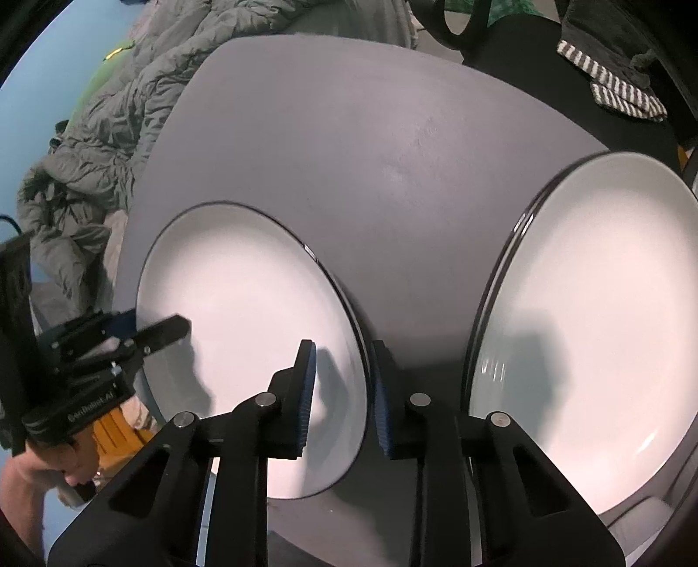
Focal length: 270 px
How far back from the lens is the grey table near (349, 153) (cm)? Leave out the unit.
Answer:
12.7
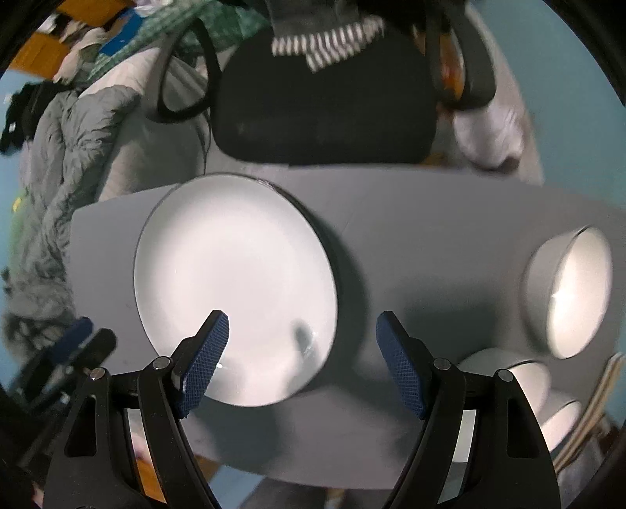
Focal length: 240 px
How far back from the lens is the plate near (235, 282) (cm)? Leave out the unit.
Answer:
19.1
